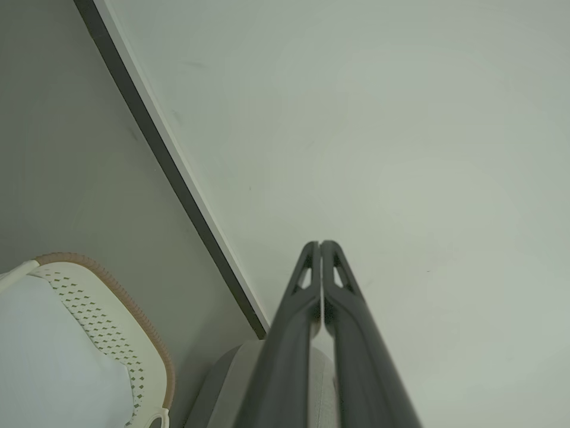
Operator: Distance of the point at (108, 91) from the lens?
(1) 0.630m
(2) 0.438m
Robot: 1
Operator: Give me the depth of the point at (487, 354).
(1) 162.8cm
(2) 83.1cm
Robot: 2
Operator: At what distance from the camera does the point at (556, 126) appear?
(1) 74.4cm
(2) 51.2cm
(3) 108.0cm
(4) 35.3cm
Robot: 2
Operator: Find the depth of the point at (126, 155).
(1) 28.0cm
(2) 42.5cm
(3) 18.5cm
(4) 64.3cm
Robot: 4
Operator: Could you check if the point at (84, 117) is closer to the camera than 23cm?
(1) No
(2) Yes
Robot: 1
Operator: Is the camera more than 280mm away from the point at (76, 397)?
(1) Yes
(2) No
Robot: 1
